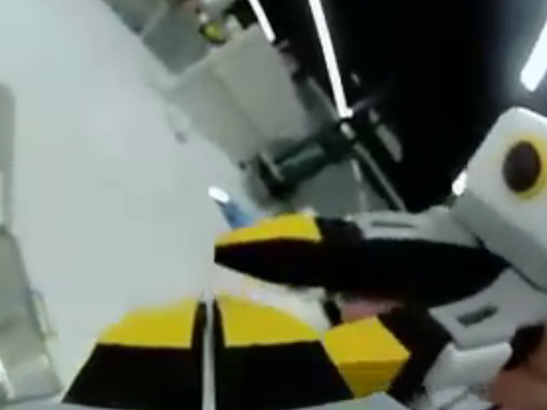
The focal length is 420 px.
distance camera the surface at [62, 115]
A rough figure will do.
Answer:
0.52 m.
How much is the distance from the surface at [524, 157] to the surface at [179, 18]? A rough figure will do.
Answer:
1.59 m.
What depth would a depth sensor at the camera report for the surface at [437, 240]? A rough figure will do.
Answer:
0.19 m.
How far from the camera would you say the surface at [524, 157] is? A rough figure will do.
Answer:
0.16 m.
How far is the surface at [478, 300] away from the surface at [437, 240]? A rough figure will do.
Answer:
0.04 m.
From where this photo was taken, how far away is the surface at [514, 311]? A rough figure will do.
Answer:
0.15 m.
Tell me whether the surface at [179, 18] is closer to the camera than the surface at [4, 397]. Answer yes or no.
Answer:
No.
